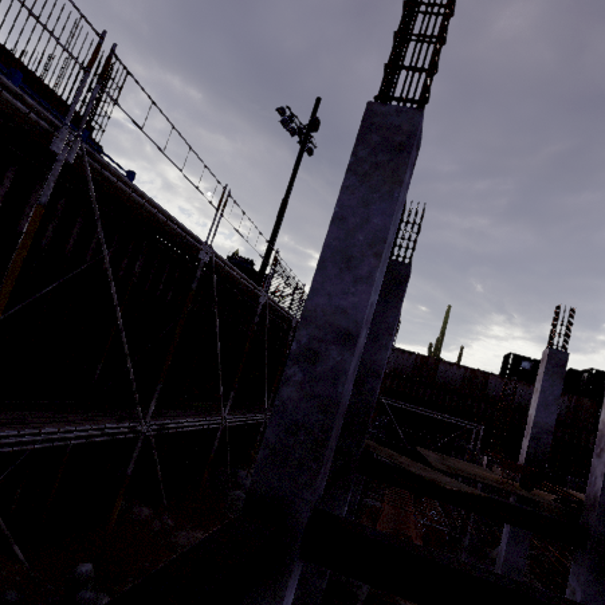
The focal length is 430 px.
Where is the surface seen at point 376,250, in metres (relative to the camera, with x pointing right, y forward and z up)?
(0.73, 4.19, 0.51)

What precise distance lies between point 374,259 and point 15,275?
4.35 m

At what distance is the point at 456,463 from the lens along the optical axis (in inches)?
453

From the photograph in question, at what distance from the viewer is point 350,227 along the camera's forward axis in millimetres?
4302

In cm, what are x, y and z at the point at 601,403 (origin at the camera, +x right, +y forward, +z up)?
(2436, 3303, -815)

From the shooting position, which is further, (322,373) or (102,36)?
(102,36)

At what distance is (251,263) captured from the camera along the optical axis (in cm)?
2946

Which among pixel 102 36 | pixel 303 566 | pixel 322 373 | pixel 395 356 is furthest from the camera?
pixel 395 356

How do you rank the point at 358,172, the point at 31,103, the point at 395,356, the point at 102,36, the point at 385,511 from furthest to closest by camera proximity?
the point at 395,356, the point at 385,511, the point at 102,36, the point at 31,103, the point at 358,172

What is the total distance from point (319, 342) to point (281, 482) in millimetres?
1326

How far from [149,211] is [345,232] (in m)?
5.26

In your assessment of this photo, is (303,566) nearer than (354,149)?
No

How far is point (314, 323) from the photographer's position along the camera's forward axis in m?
4.16

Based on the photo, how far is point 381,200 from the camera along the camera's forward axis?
429 centimetres

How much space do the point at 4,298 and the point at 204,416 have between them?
761 cm

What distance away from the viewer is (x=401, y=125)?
4.44 metres

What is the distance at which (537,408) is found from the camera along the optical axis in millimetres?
12345

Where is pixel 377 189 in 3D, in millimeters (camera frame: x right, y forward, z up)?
(767, 4329, 1135)

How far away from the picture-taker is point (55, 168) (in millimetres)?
5651

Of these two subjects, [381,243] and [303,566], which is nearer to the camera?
[381,243]

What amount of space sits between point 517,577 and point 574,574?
193 inches

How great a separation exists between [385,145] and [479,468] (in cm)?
1144

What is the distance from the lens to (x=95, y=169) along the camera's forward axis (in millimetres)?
6840
